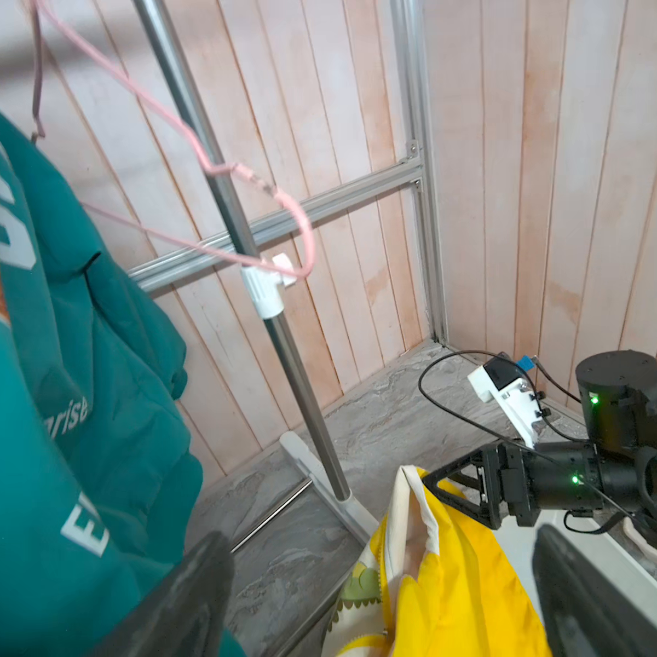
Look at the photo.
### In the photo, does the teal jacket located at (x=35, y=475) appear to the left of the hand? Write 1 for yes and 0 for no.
1

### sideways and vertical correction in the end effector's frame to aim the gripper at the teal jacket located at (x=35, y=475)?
It's 15.1 centimeters to the left and 3.5 centimeters down in the gripper's frame.

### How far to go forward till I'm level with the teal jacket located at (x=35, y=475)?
I'd say 5.5 centimeters.

